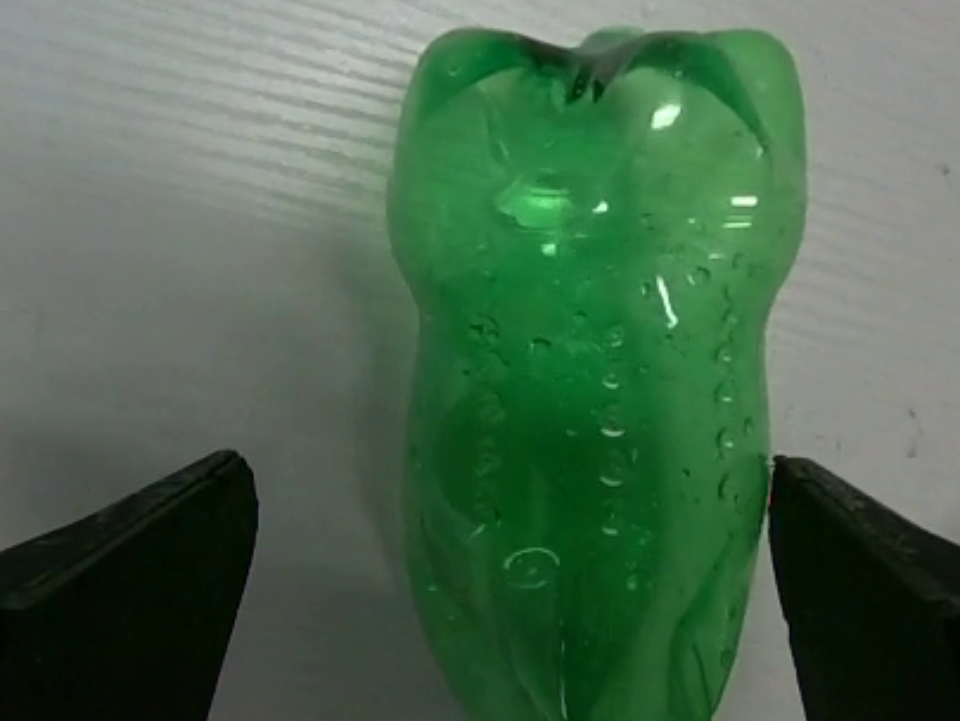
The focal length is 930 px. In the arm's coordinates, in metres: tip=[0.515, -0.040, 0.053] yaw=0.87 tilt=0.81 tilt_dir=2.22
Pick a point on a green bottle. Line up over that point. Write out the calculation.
Green bottle: pixel (596, 482)
Spot straight below the gripper: (508, 476)
Offset right in the picture ≈ 0.007 m
Offset up in the picture ≈ 0.004 m
Picture right, in the arm's axes = (cos(yaw), sin(yaw)) = (cos(0.87), sin(0.87)) = (0.645, 0.764)
Picture up, in the arm's axes = (-sin(yaw), cos(yaw)) = (-0.764, 0.645)
Move = offset right × picture right + offset up × picture up = 0.007 × (0.645, 0.764) + 0.004 × (-0.764, 0.645) = (0.001, 0.008) m
New position = tip + move = (0.515, -0.040) + (0.001, 0.008) = (0.516, -0.032) m
Distance to move = √(0.001² + 0.008²) = 0.008 m
Lined up before moving (within 0.02 m)? 0.008 < 0.02, so yes
